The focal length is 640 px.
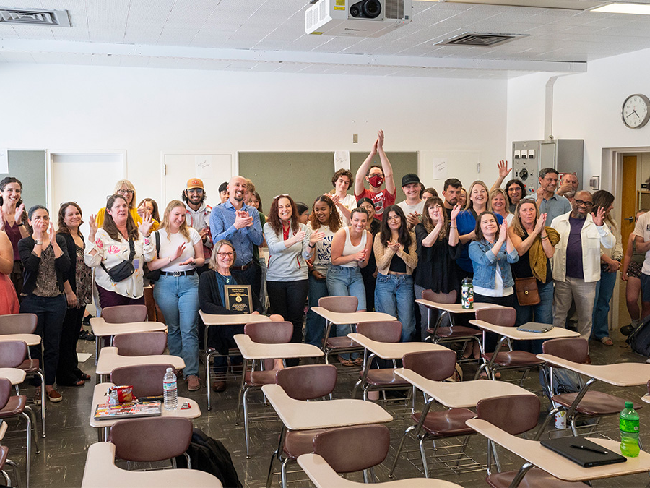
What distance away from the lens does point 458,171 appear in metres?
9.87

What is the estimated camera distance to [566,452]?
2648 mm

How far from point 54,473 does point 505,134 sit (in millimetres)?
8275

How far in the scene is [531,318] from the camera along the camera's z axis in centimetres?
625

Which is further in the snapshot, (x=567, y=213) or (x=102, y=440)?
(x=567, y=213)

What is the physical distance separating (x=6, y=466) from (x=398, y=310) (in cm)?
348

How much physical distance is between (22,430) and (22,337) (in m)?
0.68

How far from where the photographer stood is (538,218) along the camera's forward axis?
6.14 meters

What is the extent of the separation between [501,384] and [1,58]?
7.27 metres

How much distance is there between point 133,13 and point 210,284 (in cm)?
260

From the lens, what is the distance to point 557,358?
402 cm

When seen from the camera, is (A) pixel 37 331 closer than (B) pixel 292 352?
No

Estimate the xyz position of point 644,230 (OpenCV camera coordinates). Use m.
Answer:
(3.28, -0.13, 6.60)

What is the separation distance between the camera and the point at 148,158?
8658 mm

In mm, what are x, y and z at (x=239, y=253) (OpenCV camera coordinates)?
(-781, 86, 5821)

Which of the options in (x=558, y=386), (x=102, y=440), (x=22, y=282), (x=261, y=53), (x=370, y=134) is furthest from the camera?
(x=370, y=134)

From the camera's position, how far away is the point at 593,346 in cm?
711

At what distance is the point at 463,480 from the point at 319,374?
1.13 metres

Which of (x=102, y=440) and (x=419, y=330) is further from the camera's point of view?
(x=419, y=330)

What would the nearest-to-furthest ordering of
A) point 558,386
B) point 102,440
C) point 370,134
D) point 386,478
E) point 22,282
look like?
point 102,440
point 386,478
point 558,386
point 22,282
point 370,134

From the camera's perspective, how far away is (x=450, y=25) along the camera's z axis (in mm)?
6426

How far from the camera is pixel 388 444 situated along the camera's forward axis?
9.23ft

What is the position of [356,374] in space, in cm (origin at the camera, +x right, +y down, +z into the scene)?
(29, 120, 591)
